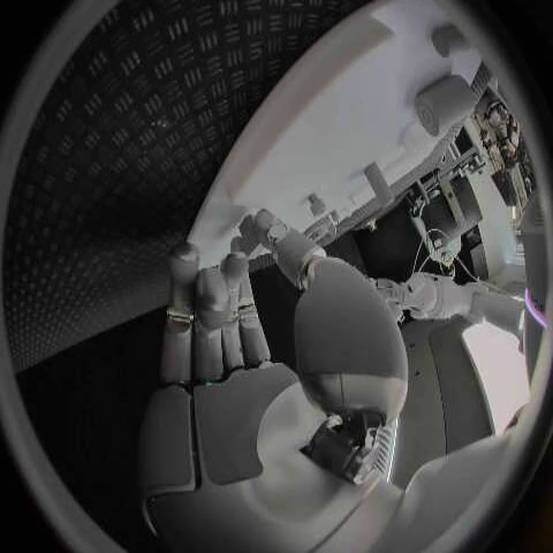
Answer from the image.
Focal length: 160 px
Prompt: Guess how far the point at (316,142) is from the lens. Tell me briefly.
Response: The point at (316,142) appears at a camera distance of 70 millimetres.

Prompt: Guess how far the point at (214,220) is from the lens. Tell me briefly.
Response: The point at (214,220) appears at a camera distance of 112 millimetres.

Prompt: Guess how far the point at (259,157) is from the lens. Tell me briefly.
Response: The point at (259,157) appears at a camera distance of 66 millimetres.

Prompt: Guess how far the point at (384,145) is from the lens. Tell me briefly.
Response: The point at (384,145) appears at a camera distance of 100 millimetres.

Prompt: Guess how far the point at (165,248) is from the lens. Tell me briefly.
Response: The point at (165,248) appears at a camera distance of 110 millimetres.

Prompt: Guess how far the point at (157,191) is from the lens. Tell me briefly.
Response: The point at (157,191) appears at a camera distance of 66 millimetres.

